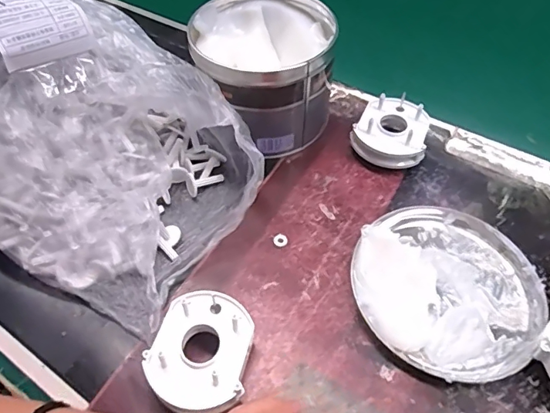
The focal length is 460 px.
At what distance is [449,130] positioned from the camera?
44.7 centimetres

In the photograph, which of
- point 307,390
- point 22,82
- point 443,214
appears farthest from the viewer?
point 443,214

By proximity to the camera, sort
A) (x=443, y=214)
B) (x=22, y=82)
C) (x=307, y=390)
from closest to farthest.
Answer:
(x=307, y=390), (x=22, y=82), (x=443, y=214)

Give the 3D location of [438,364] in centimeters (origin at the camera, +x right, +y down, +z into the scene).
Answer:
(10.6, 10.0, 32.4)

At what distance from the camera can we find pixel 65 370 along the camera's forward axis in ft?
1.052

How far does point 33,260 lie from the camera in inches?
13.60

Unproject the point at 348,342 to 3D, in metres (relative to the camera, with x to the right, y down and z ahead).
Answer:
(0.049, 0.090, 0.333)

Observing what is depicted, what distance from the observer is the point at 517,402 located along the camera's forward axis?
1.030 ft

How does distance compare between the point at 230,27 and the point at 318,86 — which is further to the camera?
the point at 230,27

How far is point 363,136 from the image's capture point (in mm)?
412

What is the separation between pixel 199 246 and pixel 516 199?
0.876 feet

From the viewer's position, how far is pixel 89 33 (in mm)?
359

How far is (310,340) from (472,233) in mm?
156

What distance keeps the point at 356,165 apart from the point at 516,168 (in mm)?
141

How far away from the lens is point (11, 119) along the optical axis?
327mm

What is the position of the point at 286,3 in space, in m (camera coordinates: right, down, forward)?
(0.011, -0.195, 0.425)

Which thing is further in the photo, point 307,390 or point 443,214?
point 443,214

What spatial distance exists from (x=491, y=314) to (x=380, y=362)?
0.087 m

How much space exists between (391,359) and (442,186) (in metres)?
0.161

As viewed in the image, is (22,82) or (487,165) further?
(487,165)

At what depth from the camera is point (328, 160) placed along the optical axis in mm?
426

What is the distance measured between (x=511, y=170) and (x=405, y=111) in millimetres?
106

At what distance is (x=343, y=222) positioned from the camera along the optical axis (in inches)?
15.30
